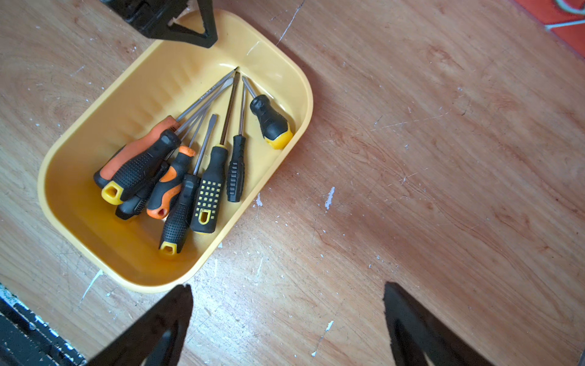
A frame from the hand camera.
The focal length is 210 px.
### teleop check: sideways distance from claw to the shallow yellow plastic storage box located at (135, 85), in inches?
Left 6.3 in

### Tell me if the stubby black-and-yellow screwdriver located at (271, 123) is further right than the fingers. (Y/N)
N

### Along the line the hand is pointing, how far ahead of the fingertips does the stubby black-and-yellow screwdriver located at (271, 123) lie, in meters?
0.179 m

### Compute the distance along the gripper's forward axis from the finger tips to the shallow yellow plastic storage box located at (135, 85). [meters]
0.167 m

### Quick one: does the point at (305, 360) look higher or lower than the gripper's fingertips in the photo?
Lower

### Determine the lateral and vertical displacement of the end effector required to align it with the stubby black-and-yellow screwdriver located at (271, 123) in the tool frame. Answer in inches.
Left 0.8 in; up 1.4 in

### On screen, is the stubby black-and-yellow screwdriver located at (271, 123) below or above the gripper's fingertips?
Above

